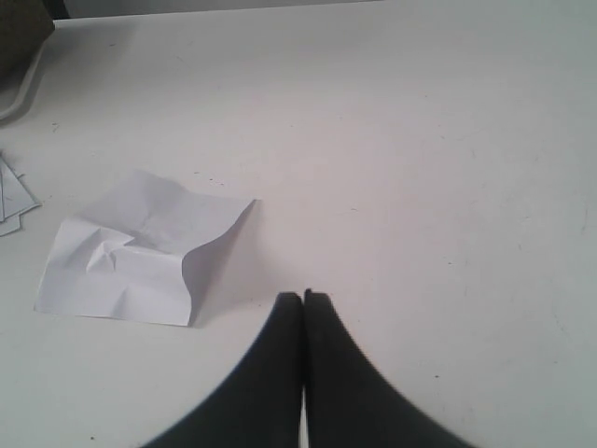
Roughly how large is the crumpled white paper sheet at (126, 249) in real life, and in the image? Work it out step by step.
Real size ≈ 10.8 cm
Opposite edges: (58, 232), (212, 272)
Size in pixels = sqrt((212 - 58)^2 + (272 - 232)^2) = 159 px
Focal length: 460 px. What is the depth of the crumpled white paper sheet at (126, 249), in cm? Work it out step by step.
Depth = focal length * real size / size in pixels = 460 * 10.8 / 159 = 31.2 cm
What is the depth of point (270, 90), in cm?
48.4
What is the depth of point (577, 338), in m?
0.256
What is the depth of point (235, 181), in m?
0.373
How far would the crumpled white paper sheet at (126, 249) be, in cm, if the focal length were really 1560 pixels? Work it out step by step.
Depth = focal length * real size / size in pixels = 1560 * 10.8 / 159 = 106.0 cm
